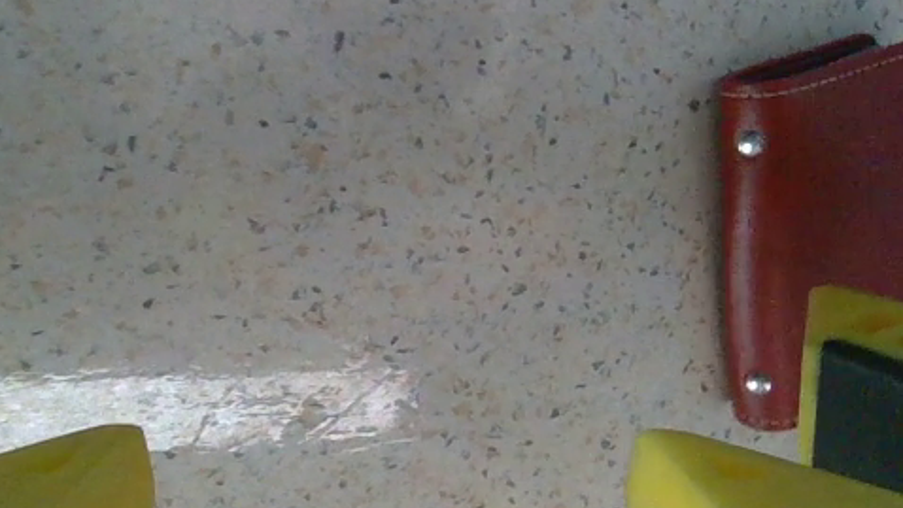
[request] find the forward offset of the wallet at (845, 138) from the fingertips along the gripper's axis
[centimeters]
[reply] 11.5
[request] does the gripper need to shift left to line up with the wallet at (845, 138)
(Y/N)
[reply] N
